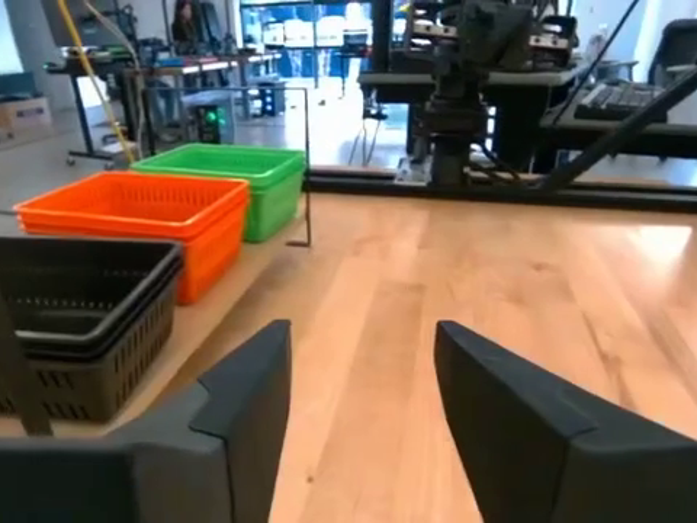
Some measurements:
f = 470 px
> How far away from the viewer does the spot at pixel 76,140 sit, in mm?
It's roughly 4660 mm from the lens.
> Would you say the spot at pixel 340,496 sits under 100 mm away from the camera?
No
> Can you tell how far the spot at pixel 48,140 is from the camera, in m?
That's 4.894 m.
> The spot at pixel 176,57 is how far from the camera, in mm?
I'd say 4521 mm.
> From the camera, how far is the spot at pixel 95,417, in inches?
It's about 9.6 in away.
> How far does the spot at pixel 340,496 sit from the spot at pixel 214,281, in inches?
About 8.3 in.
